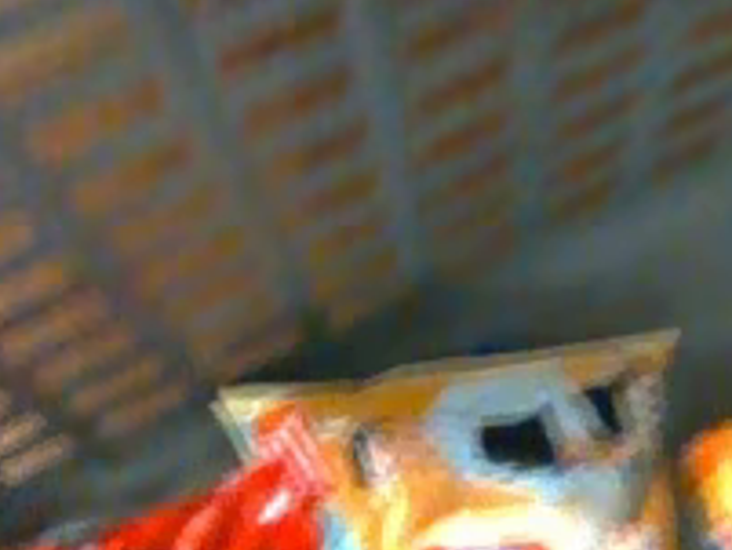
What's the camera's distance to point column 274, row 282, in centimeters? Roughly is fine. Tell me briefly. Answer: Along the camera's viewing axis, point column 274, row 282 is 32 cm out.
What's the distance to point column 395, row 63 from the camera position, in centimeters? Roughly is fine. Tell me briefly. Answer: Along the camera's viewing axis, point column 395, row 63 is 25 cm out.
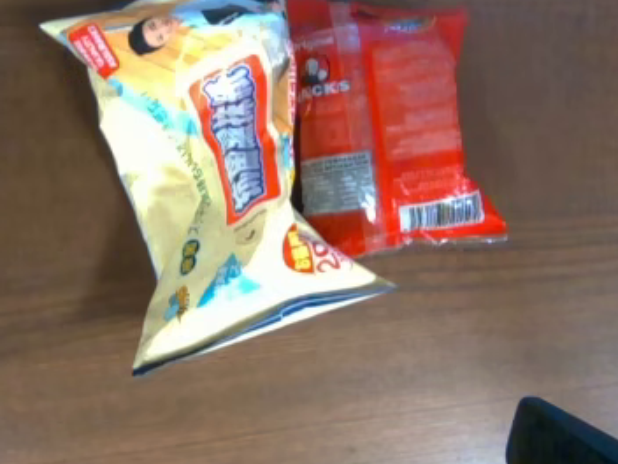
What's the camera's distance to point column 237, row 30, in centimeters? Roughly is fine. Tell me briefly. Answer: Along the camera's viewing axis, point column 237, row 30 is 28 cm out.
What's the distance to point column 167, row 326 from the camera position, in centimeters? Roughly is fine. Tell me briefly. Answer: Along the camera's viewing axis, point column 167, row 326 is 26 cm out.
